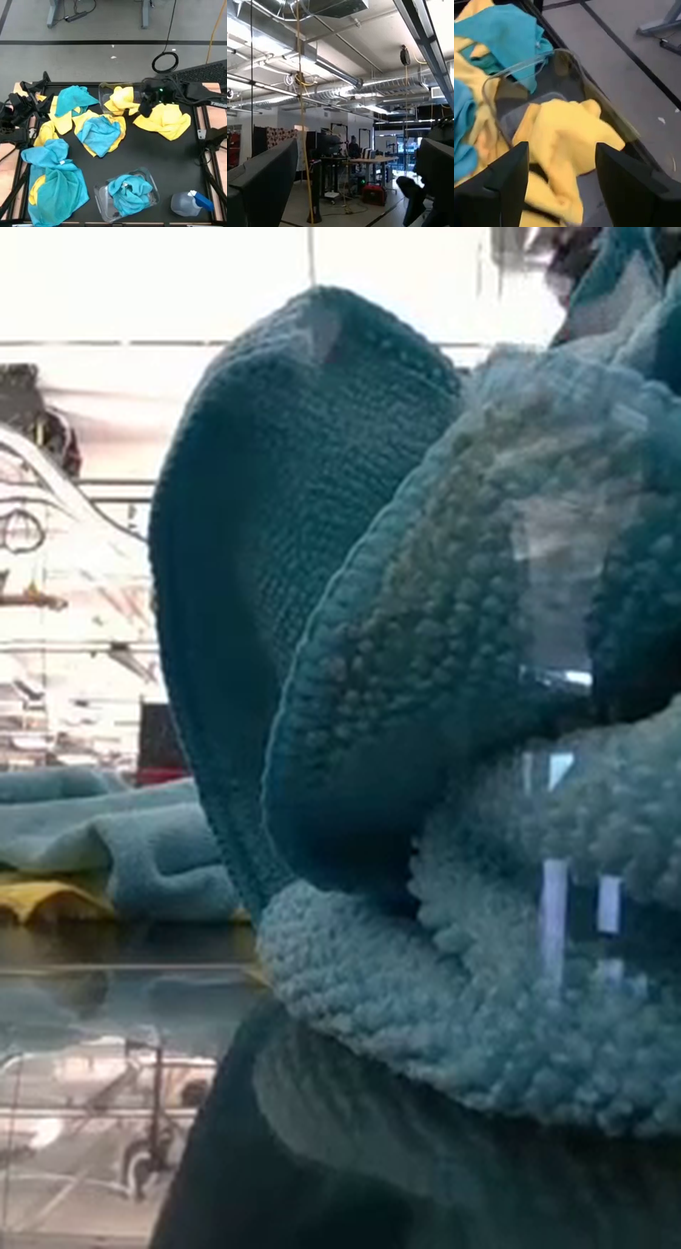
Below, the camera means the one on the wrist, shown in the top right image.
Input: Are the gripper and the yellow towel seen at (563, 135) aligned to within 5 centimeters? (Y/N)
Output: N
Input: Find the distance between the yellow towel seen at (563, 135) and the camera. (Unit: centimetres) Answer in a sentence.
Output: The distance between the camera and the yellow towel seen at (563, 135) comes out to 27.4 centimeters.
